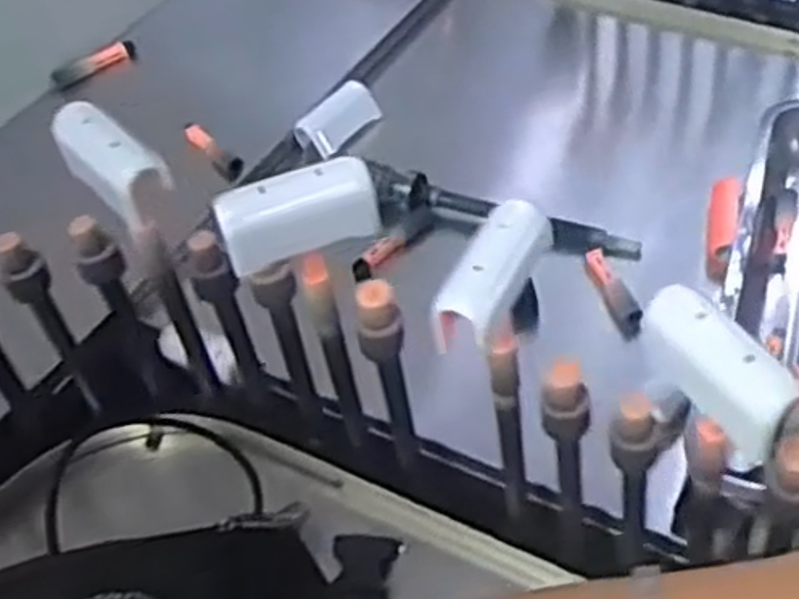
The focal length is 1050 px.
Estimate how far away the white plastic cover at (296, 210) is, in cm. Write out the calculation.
Opposite edges: (222, 240), (375, 189)
Actual size ≈ 8.3 cm
Size in pixels = √((375 − 222)² + (240 − 189)²) = 161 px
Depth = focal length × actual size ÷ size in pixels = 1050 × 8.3 ÷ 161 = 54.1 cm
